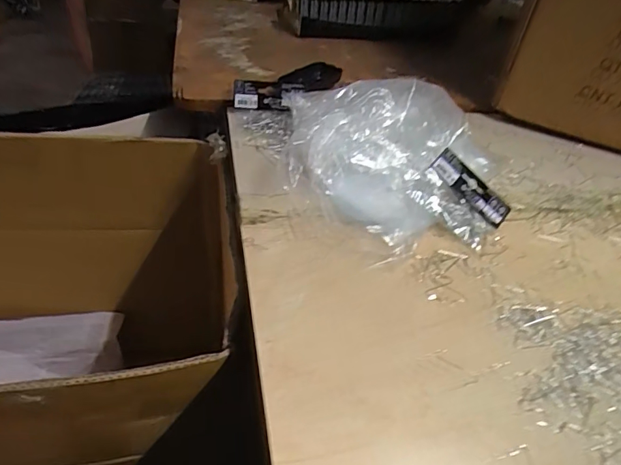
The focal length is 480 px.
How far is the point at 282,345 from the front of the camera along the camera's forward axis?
37.0cm

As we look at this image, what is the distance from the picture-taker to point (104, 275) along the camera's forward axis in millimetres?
757

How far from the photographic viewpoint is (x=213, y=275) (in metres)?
0.76

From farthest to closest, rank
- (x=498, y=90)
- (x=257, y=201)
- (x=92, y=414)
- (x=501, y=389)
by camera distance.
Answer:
(x=498, y=90), (x=257, y=201), (x=92, y=414), (x=501, y=389)

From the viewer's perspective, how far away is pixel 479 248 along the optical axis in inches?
19.17

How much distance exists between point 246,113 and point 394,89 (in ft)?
0.65

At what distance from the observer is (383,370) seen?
0.37m

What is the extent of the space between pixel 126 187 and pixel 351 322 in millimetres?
414

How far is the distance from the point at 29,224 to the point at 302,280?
0.48 m

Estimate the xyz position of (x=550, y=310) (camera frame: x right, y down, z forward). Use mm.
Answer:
(211, 69, 430)

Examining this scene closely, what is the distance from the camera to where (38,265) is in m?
0.73

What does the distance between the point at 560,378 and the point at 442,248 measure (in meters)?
0.15

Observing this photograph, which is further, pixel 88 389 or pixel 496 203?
pixel 496 203

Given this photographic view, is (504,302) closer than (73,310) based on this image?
Yes

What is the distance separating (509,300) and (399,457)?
189 millimetres

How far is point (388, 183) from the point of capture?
532 millimetres

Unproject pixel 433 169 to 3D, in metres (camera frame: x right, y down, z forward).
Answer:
(0.135, -0.070, 0.526)

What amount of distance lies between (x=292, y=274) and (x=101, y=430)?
0.733 feet

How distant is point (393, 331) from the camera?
15.61 inches

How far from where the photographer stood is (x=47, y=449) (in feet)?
1.41

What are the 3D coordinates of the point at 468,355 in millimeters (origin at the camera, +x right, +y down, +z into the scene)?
(125, 97, 384)

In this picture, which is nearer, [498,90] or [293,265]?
[293,265]

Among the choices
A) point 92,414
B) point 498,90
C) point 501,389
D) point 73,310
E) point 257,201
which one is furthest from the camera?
point 73,310
